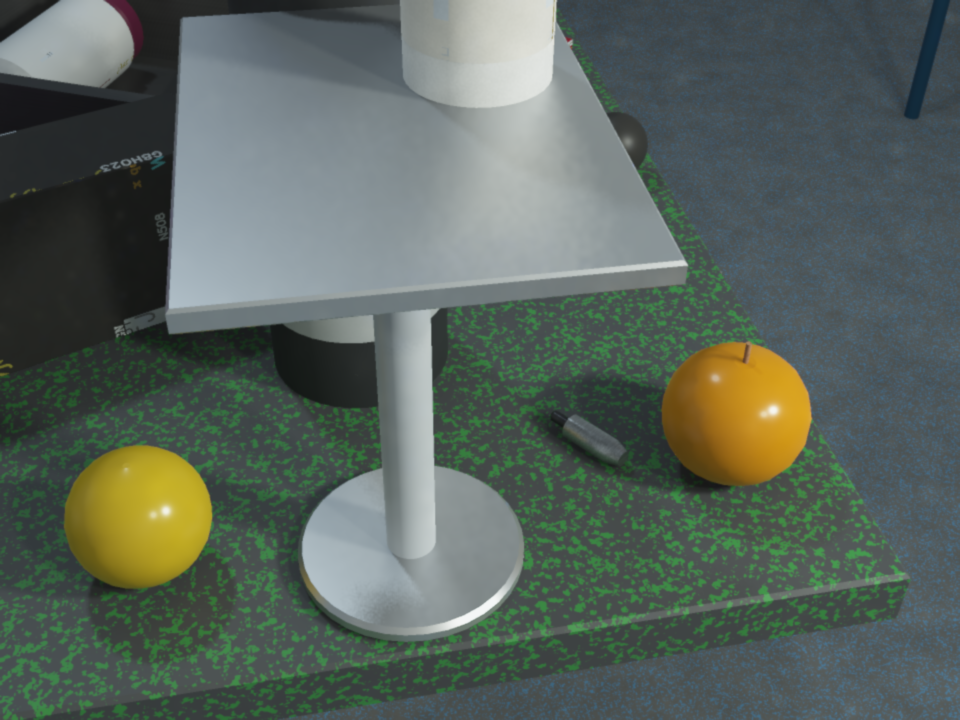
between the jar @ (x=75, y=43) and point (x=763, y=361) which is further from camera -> The jar @ (x=75, y=43)
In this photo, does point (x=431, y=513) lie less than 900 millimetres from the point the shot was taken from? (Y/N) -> Y
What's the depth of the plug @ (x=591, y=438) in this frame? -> Roughly 538 millimetres
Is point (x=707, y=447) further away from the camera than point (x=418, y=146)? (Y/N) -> Y
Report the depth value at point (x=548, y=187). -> Roughly 339 millimetres
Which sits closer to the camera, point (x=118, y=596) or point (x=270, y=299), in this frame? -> Point (x=270, y=299)
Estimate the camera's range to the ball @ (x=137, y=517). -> Roughly 447 millimetres
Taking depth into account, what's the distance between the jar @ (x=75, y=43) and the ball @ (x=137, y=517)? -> Roughly 425 millimetres
